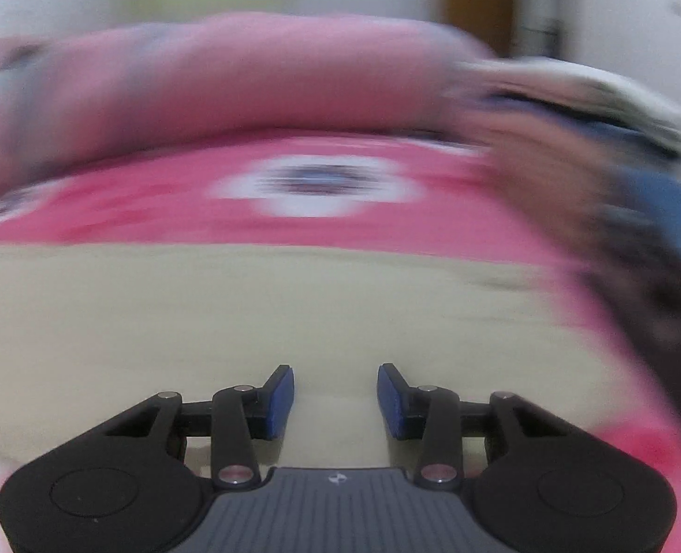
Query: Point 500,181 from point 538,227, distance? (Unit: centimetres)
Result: 16.1 cm
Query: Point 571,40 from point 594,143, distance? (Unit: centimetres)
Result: 186.9 cm
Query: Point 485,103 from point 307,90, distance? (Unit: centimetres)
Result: 32.2 cm
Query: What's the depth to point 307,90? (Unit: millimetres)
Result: 590 mm
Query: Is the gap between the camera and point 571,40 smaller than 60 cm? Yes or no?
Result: no
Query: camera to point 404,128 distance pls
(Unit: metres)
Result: 0.723 m
